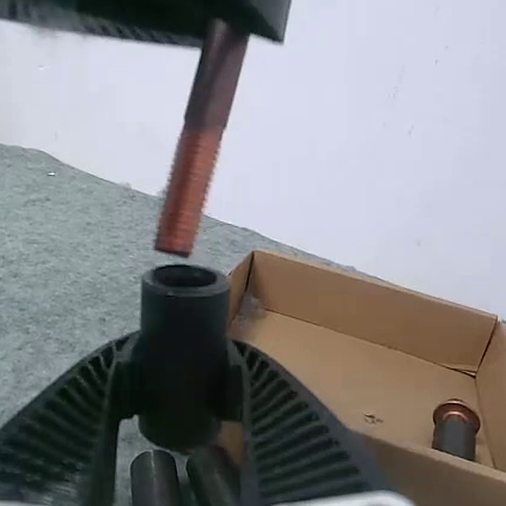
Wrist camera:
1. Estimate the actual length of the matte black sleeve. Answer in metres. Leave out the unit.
0.039
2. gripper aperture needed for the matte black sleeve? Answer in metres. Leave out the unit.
0.020
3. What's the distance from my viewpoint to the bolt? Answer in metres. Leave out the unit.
0.109
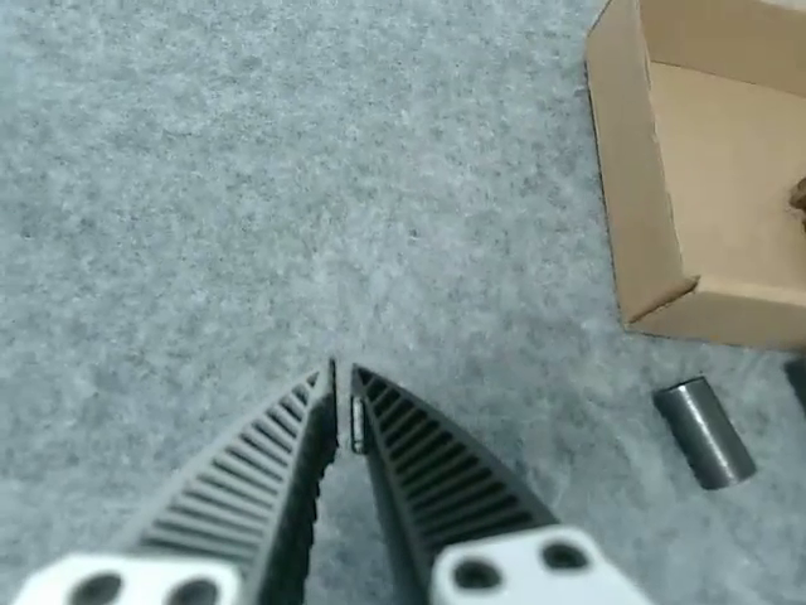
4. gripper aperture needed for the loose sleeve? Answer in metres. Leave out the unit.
0.017
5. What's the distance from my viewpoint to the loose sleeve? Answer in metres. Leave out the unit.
0.181
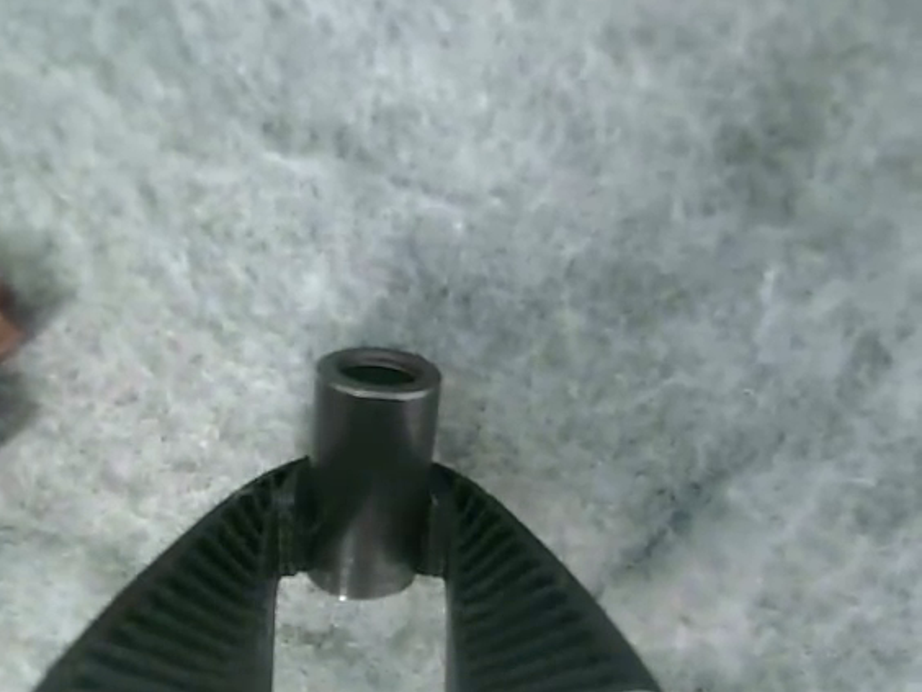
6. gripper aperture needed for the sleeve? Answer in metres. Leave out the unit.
0.017
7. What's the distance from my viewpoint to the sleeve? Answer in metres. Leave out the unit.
0.099
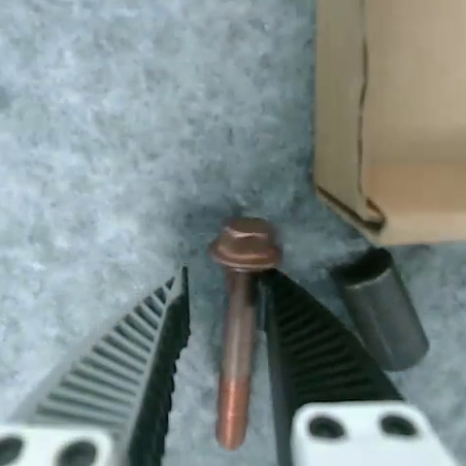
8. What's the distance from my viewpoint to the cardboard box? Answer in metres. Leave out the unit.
0.102
